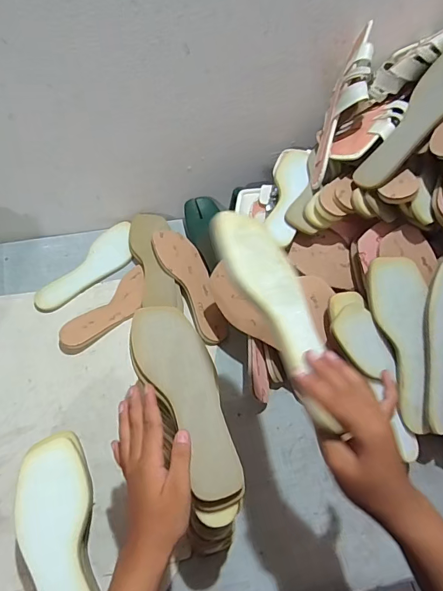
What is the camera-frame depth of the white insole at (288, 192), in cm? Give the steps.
Edge pixels: (297, 149), (281, 247)
True size across the line of sight ≈ 16.7 cm
Size in pixels = √((297 - 281)² + (247 - 149)²) = 99 px
Focal length ≈ 410 px
Distance from the camera = focal length × true size / size in pixels = 410 × 16.7 / 99 = 69.2 cm
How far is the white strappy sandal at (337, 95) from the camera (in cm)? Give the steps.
Edge pixels: (372, 21), (310, 182)
True size across the line of sight ≈ 27.1 cm
Size in pixels = √((372 - 310)² + (182 - 21)²) = 173 px
Distance from the camera = focal length × true size / size in pixels = 410 × 27.1 / 173 = 64.2 cm
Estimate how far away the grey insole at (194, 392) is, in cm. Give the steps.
Edge pixels: (146, 307), (234, 496)
True size across the line of sight ≈ 23.9 cm
Size in pixels = √((234 - 146)² + (496 - 307)²) = 208 px
Distance from the camera = focal length × true size / size in pixels = 410 × 23.9 / 208 = 47.1 cm
